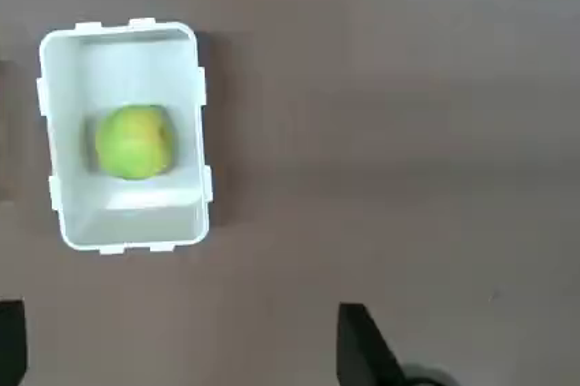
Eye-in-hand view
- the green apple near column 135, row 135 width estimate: 83 mm.
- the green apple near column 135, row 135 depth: 559 mm.
